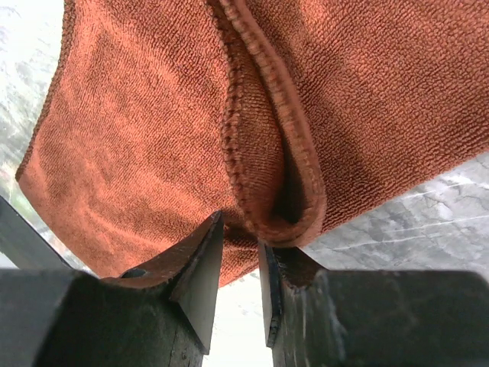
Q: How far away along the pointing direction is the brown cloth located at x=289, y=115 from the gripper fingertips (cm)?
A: 1.0
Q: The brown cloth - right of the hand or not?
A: yep
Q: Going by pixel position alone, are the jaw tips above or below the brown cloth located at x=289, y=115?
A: below
